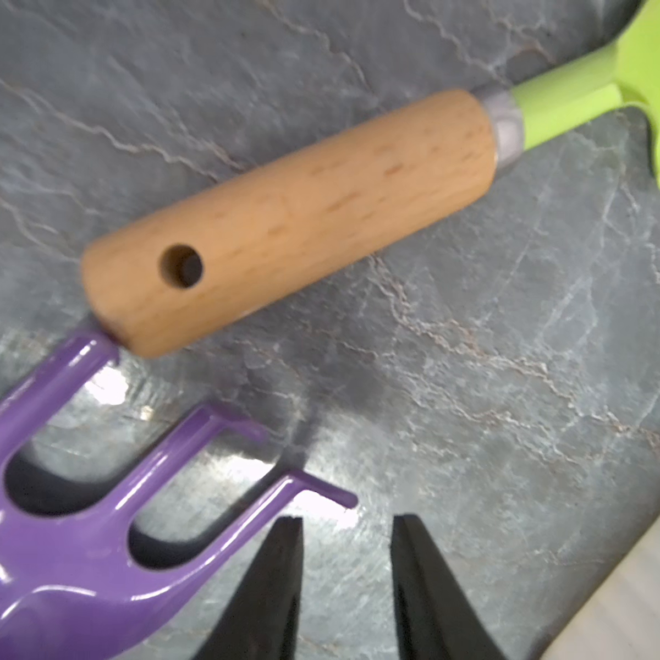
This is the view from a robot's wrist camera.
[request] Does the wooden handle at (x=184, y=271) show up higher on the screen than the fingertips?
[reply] Yes.
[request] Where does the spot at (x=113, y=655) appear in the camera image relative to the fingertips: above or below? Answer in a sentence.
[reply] In the camera image, the spot at (x=113, y=655) is below the fingertips.
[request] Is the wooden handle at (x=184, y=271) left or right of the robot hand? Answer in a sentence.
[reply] With the gripper as reference, the wooden handle at (x=184, y=271) sits to the left.
